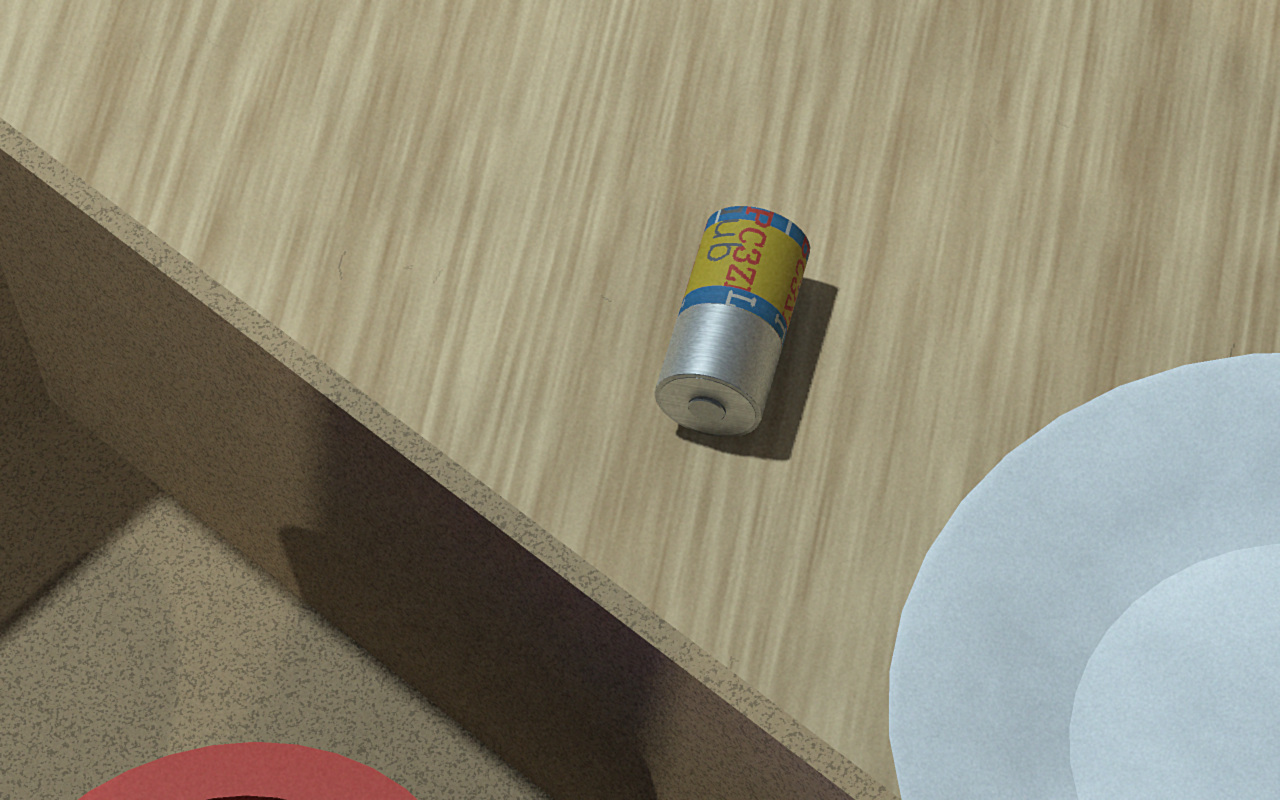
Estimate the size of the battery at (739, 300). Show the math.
Real size ≈ 5.6 cm
Edge pixels: (699, 432), (768, 210)
Size in pixels = sqrt((768 - 699)^2 + (432 - 210)^2) = 232 px
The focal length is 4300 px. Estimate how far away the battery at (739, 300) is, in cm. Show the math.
Distance from the camera = focal length * real size / size in pixels = 4300 * 5.6 / 232 = 103.8 cm
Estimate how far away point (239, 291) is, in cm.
105.8
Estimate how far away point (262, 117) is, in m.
1.088
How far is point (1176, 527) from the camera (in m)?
0.988
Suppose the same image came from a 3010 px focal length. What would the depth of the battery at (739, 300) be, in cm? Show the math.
Distance from the camera = focal length * real size / size in pixels = 3010 * 5.6 / 232 = 72.7 cm
